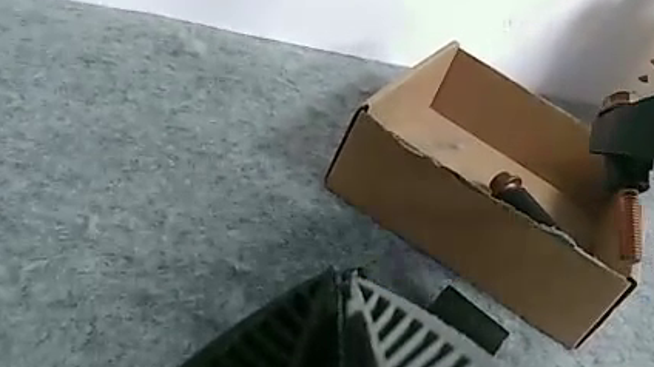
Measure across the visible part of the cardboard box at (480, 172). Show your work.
Real size ≈ 14.8 cm
Edge pixels: (368, 99), (635, 275)
Size in pixels = √((635 − 368)² + (275 − 99)²) = 320 px
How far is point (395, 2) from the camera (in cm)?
48.1
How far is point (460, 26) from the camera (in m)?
0.518
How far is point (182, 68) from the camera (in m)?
0.385
